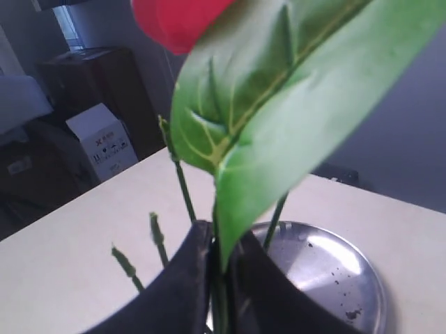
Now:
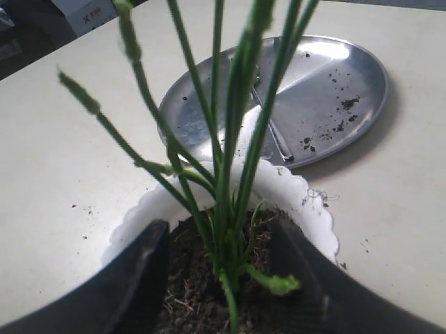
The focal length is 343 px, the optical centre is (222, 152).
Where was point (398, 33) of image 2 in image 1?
[389, 230]
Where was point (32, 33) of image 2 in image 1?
[45, 149]
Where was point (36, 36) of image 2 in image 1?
[48, 152]
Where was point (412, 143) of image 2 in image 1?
out of view
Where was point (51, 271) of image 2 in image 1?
out of view
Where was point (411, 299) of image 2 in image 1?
out of view
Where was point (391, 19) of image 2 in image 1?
[381, 211]
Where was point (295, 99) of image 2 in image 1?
hidden
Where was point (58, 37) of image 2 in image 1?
[70, 155]
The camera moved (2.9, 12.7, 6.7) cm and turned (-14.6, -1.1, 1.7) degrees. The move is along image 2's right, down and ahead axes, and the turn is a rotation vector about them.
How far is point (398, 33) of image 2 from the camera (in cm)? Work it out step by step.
In image 1: (389, 230)
Lens distortion: small
Corrected for the turn = (389, 230) rotated by (14.6, 1.1, -1.7) degrees = (394, 137)
Disparity in y = 137 - 33 = 104 px
Pixels from centre = 137 - 152 = -15 px
Depth = (focal length · move down - pixels from centre · move ahead) / disparity = (343 · 12.7 - (-15) · 6.7) / 104 = (4356.1 - (-100.5)) / 104 = 4456.6 / 104 = 42.9 cm
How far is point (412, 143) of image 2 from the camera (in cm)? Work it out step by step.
In image 1: out of view, so can't triangulate
Depth ≈ 30.2 cm
